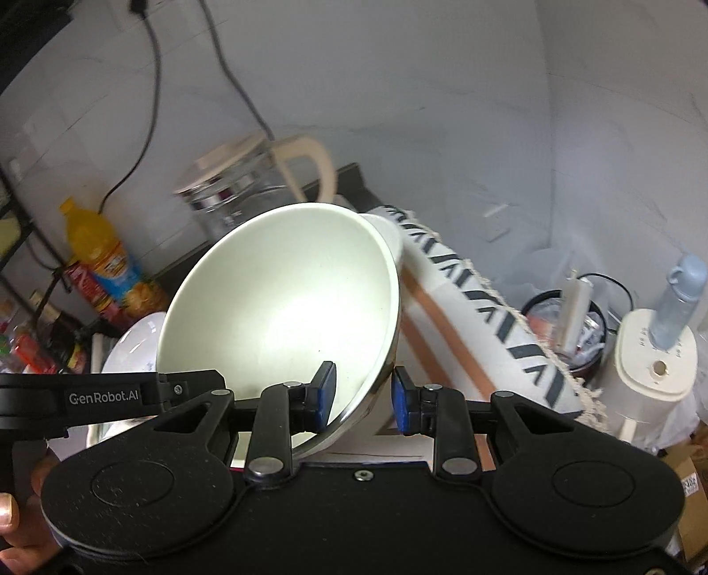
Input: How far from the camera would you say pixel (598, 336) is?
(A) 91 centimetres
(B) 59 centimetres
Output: (B) 59 centimetres
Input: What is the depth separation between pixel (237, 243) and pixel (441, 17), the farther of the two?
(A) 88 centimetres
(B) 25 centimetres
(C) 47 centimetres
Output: (B) 25 centimetres
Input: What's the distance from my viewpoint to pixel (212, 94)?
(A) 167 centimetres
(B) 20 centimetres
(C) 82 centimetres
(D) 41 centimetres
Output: (D) 41 centimetres
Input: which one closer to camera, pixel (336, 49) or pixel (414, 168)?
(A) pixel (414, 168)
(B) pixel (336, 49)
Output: (B) pixel (336, 49)
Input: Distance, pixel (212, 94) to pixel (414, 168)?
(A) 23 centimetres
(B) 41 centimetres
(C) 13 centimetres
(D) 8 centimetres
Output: (B) 41 centimetres
